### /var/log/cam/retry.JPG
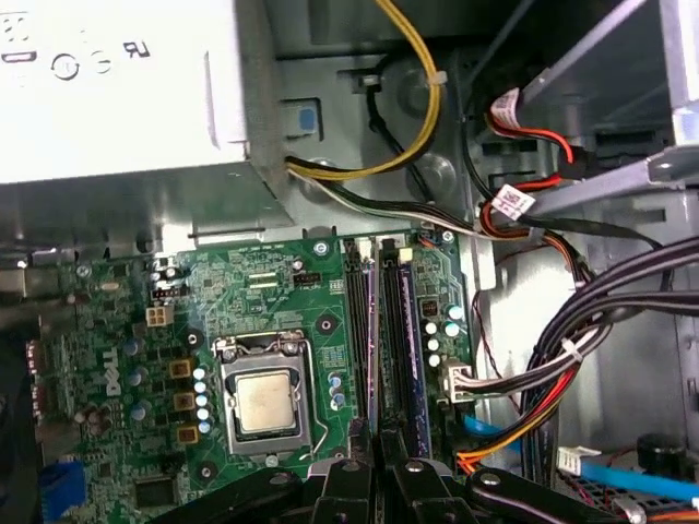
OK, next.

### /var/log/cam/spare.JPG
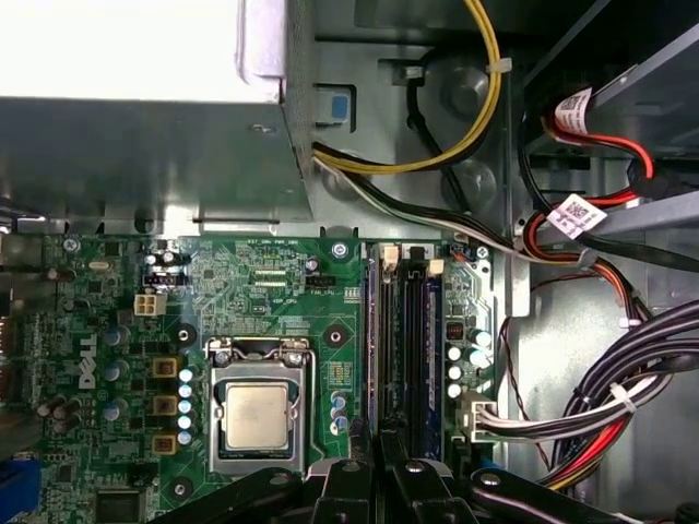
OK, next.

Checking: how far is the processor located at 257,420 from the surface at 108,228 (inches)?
Approx. 4.9 inches.
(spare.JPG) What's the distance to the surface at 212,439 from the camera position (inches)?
Approx. 8.1 inches.
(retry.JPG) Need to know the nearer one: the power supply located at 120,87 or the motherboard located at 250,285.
The power supply.
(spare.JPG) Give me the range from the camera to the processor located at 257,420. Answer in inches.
Approx. 8.2 inches.
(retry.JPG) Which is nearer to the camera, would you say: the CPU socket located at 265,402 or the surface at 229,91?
The surface at 229,91.
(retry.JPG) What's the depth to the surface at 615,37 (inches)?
Approx. 5.5 inches.
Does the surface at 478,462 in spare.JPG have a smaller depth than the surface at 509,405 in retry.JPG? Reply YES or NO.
YES.
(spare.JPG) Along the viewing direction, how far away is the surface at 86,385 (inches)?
Approx. 8.3 inches.
